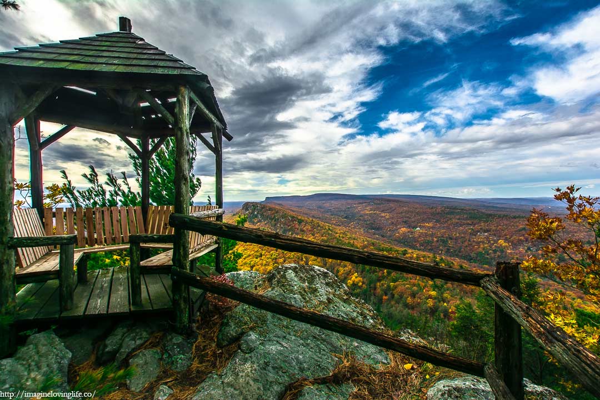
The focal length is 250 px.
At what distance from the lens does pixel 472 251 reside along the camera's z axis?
43.8m

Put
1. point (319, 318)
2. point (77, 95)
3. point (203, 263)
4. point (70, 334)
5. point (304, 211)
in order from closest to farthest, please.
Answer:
point (319, 318), point (70, 334), point (77, 95), point (203, 263), point (304, 211)

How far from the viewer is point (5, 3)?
304cm

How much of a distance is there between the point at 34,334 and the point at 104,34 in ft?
17.8

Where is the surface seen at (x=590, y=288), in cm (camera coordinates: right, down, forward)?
(630, 191, 536)

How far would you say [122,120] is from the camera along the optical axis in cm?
633

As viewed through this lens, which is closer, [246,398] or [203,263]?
[246,398]

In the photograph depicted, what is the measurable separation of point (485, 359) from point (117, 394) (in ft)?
16.2

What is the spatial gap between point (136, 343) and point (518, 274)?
3.93 m

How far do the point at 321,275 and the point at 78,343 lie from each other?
12.9 feet

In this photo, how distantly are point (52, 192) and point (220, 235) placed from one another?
6.89 metres

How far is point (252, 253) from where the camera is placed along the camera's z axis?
11.4 meters

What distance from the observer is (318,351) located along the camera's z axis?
3207mm

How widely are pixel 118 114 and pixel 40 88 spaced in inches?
127

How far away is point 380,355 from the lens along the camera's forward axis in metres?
3.39

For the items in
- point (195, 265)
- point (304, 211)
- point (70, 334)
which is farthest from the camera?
point (304, 211)

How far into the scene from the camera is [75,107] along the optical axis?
5504 millimetres

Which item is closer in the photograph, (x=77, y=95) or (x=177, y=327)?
(x=177, y=327)

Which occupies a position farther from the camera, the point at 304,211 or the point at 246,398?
the point at 304,211

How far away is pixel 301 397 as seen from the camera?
8.04 ft

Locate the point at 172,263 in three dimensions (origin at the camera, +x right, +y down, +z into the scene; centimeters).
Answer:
(-176, 87, 341)

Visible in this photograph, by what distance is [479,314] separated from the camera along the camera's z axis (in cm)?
1254

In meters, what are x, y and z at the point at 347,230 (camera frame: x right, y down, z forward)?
(9.52, 6.18, 49.41)
